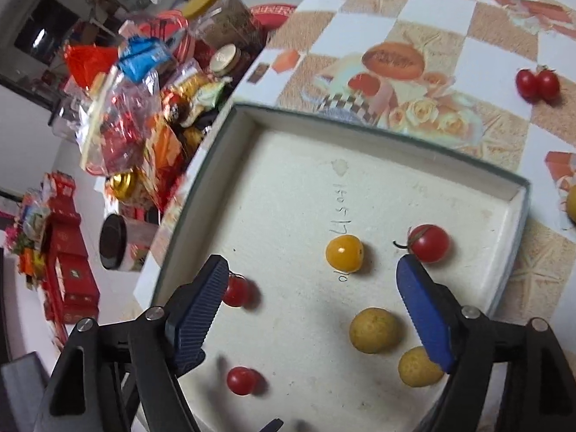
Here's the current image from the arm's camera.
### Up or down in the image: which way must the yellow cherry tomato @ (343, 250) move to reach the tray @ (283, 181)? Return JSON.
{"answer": "up"}

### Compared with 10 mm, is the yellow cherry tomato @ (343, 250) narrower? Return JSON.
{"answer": false}

